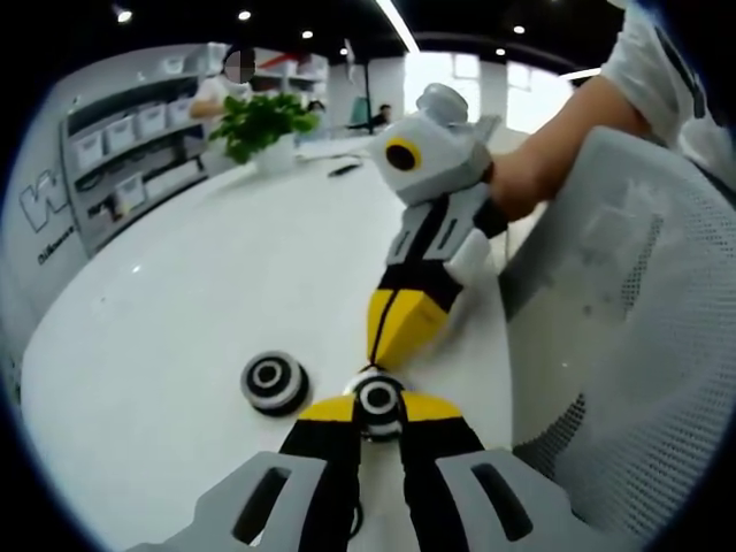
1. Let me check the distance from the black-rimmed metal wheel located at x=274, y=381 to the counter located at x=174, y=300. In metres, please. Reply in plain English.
A straight line from the black-rimmed metal wheel located at x=274, y=381 to the counter located at x=174, y=300 would be 0.209 m long.
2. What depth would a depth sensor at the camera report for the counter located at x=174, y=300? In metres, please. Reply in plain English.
From the viewpoint of this photo, the counter located at x=174, y=300 is 0.222 m away.
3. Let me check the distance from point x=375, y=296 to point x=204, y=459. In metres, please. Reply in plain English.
Taking depth into account, point x=375, y=296 and point x=204, y=459 are 0.167 m apart.
